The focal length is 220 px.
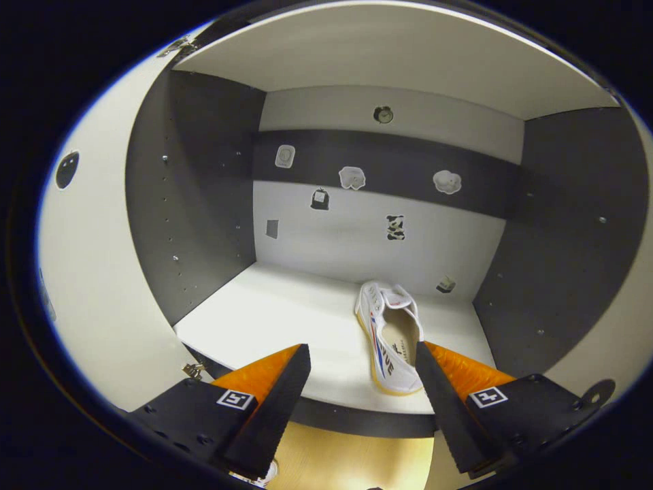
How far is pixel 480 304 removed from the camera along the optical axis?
31.4cm

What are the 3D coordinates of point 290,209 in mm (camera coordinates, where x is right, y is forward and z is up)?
(-71, 407, 75)

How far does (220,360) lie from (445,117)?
0.525m

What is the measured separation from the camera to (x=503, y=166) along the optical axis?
24.5cm

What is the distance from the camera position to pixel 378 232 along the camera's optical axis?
366 millimetres

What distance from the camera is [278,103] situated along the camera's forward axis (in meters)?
0.332

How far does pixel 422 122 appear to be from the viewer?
27.1 centimetres

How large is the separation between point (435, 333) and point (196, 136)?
1.648 feet

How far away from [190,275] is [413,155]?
1.362ft

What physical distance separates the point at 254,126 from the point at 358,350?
472 millimetres

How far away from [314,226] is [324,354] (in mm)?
251

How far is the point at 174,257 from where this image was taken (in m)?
0.261

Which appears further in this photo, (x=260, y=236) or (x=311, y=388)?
(x=260, y=236)

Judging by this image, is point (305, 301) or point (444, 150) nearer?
point (444, 150)

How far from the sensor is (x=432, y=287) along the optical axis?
37.1 centimetres

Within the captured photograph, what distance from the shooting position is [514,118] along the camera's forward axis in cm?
19.7

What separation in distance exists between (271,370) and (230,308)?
0.859ft

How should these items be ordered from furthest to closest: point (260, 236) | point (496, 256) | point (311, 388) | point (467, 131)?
point (260, 236), point (496, 256), point (467, 131), point (311, 388)

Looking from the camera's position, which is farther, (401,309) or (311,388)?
(401,309)

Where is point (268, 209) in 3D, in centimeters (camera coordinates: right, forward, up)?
(-11.9, 42.2, 8.1)

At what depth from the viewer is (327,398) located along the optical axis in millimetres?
187

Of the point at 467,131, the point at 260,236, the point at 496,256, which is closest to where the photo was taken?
the point at 467,131

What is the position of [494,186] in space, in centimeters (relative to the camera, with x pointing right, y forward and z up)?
(26.8, 26.4, 11.4)
